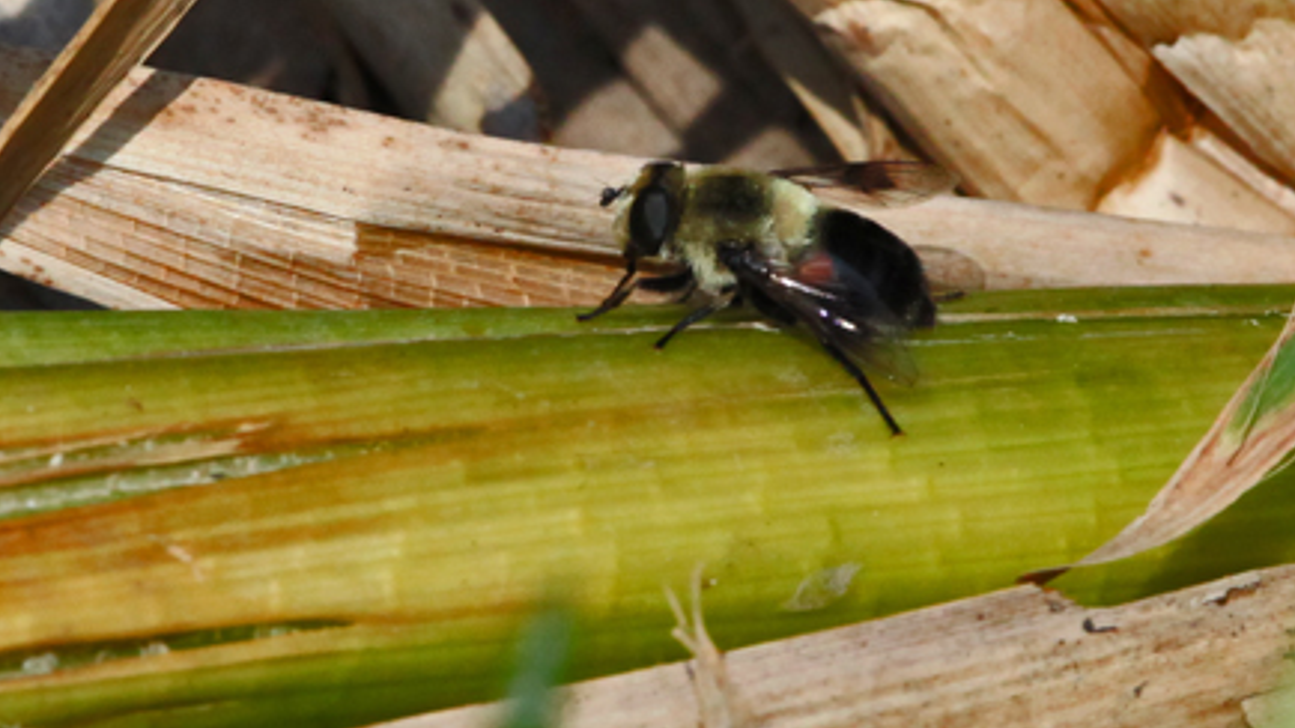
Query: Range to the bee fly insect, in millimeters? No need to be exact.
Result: Maybe 112 mm.
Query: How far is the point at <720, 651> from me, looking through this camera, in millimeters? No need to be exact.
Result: Depth: 95 mm.
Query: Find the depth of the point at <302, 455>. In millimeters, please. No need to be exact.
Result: That's 92 mm.
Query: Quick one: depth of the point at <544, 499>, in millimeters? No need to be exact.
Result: Maybe 93 mm.
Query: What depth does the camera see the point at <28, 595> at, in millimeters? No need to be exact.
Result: It's about 88 mm away.
